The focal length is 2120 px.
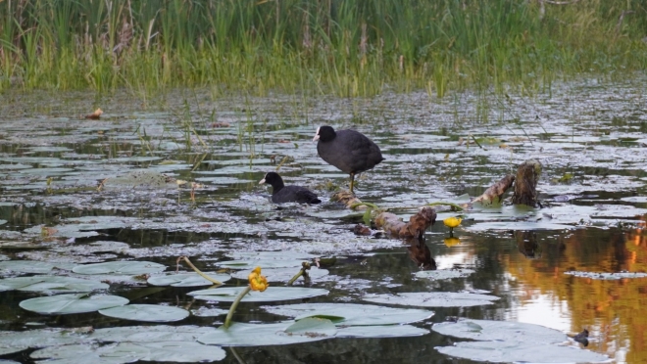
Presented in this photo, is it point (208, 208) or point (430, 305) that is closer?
point (430, 305)

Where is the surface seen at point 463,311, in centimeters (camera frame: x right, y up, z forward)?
(35, -32, 527)

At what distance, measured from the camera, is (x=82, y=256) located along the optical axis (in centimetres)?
680

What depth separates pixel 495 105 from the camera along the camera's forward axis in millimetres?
17672

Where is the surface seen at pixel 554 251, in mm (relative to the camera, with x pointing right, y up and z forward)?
(740, -225, 6812)

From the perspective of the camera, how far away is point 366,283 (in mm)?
5957

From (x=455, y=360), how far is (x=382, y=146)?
8471 millimetres

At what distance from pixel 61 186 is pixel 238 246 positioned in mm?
3229

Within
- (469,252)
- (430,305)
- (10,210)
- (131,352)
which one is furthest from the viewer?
(10,210)

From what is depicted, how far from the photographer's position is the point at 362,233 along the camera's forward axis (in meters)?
7.66

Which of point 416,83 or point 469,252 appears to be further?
point 416,83

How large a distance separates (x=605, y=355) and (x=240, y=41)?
17.7 metres

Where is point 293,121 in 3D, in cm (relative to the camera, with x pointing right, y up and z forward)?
(-22, 45, 1590)

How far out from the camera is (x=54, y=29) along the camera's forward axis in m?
21.3

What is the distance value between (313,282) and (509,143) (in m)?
7.70

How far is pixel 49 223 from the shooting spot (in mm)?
8234

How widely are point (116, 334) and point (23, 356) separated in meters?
0.30

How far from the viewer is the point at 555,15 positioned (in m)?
32.0

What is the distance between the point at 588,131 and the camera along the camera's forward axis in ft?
47.5

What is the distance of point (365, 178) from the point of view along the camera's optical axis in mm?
11234

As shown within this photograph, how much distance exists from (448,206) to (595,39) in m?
20.8

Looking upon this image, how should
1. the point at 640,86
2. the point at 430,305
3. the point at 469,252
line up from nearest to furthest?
the point at 430,305, the point at 469,252, the point at 640,86

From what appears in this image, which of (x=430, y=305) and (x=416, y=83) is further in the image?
(x=416, y=83)
